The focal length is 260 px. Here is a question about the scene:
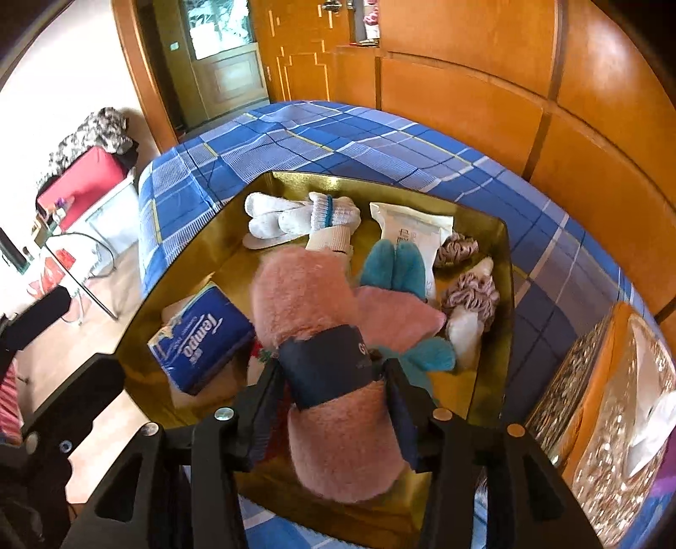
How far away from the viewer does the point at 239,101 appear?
249.3cm

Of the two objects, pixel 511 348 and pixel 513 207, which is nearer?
pixel 511 348

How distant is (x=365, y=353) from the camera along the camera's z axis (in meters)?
0.11

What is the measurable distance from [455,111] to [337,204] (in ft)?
1.24

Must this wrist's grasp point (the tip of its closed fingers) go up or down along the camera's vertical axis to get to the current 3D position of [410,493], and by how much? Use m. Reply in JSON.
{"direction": "down", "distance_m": 0.102}

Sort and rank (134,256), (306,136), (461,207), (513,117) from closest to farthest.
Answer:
(461,207) < (513,117) < (306,136) < (134,256)

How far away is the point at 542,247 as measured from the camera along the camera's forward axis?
242 millimetres

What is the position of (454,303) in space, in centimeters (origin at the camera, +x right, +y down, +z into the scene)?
(9.1, 0.7, 17.9)

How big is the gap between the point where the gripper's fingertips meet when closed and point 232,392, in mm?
99

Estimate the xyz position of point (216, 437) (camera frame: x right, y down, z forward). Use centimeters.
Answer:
(-3.4, 4.2, 6.3)

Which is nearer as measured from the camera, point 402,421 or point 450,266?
point 402,421

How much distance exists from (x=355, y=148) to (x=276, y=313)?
38.5 cm

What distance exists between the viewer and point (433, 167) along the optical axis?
0.34 m

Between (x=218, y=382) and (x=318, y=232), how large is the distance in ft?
0.51

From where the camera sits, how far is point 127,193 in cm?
94.0

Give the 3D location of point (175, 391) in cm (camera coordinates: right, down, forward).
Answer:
(-12.4, 7.6, 16.8)

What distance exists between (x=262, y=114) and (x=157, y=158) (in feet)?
1.04

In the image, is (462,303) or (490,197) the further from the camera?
(490,197)

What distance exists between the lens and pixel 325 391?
0.09 m

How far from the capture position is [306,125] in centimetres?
47.4

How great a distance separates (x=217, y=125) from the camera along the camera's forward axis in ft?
7.60

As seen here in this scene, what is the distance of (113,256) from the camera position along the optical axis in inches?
42.30

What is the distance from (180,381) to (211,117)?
3.53 metres

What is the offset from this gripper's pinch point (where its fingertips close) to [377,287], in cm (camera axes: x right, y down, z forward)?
(3.0, -4.1, 5.0)

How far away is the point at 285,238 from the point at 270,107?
608mm

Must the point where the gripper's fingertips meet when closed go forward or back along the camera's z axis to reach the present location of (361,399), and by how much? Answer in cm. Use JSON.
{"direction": "back", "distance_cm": 3.5}

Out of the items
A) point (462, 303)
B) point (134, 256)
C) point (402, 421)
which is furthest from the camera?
point (134, 256)
